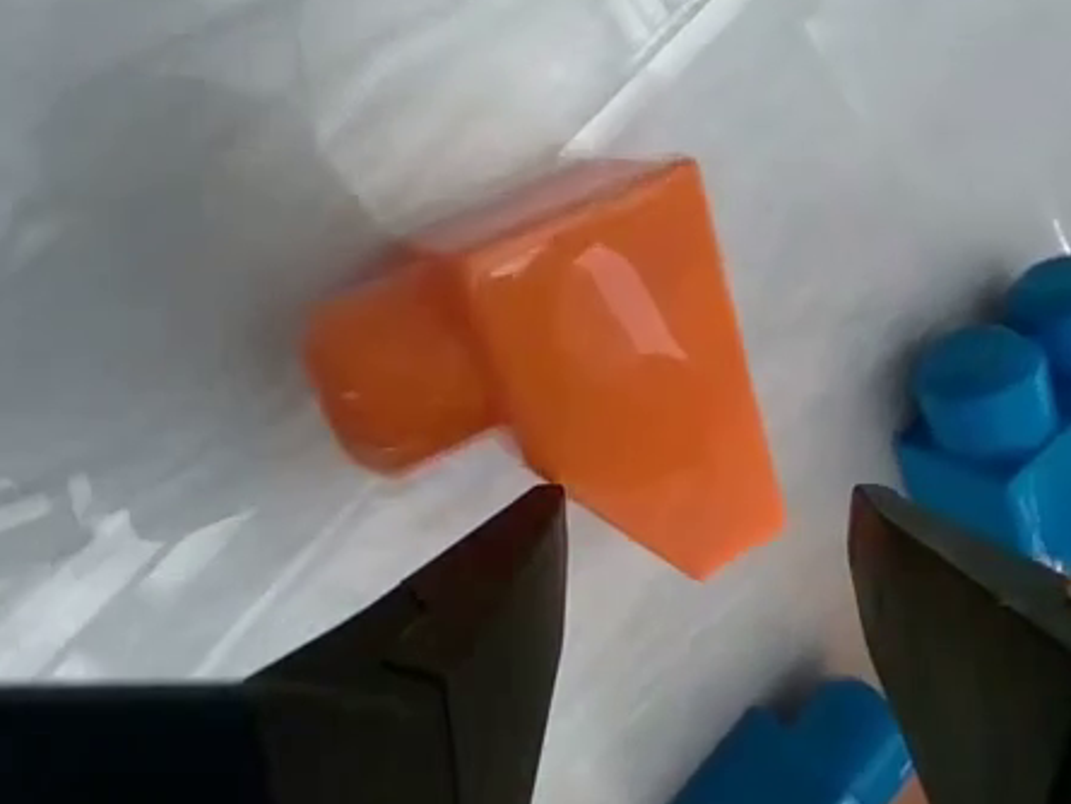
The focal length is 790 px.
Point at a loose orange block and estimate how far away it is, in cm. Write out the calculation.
Pixel: (581, 362)
Edge pixels: (344, 444), (743, 345)
Span in pixels = sqrt((743 - 344)^2 + (444 - 345)^2) = 411 px
True span: about 5.7 cm
Distance from the camera = focal length * true span / span in pixels = 790 * 5.7 / 411 = 11.0 cm
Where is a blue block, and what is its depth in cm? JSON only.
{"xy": [1050, 434], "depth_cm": 16.5}
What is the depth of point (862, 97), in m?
0.160
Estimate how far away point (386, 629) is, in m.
0.066
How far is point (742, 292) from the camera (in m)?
0.156
